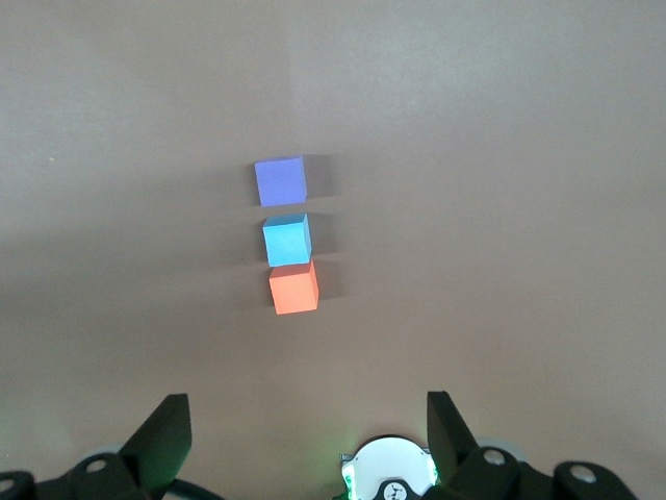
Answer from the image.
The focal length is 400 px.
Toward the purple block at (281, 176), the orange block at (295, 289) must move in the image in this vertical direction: up.
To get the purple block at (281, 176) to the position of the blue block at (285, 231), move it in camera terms 2mm to the right, 73mm down and 28mm forward.
